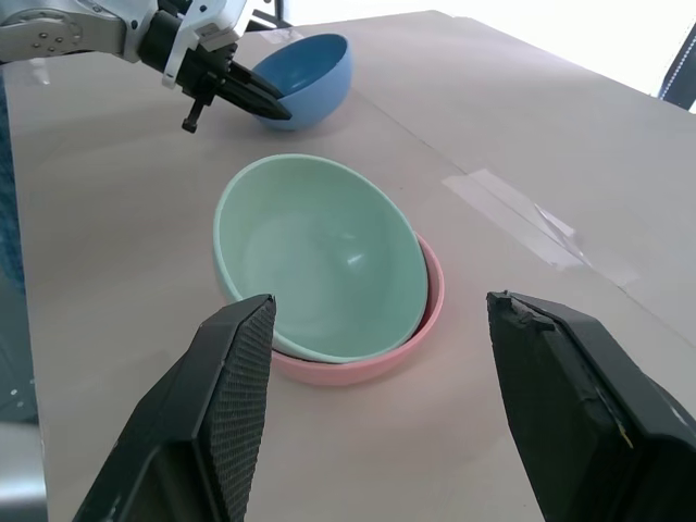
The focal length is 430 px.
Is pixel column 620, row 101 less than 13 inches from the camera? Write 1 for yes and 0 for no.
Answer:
0
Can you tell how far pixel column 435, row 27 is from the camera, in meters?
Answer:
0.801
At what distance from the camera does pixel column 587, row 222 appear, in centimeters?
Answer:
40.2
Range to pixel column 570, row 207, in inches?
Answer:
16.4
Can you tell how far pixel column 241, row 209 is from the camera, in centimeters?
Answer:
25.3
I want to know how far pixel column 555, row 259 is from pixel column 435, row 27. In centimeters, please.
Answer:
62.1
